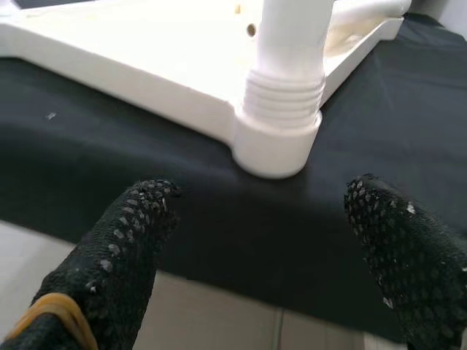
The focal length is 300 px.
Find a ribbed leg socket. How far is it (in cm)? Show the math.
Pixel: (281, 120)
Endpoints: (273, 178), (281, 80)
Span in pixels = √((281 - 273)² + (178 - 80)²) = 98 px
Actual span ≈ 6.2 cm
Depth = focal length × actual span / span in pixels = 300 × 6.2 / 98 = 19.0 cm
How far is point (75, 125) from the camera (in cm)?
21.9
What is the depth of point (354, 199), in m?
0.095
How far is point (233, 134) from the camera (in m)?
0.206
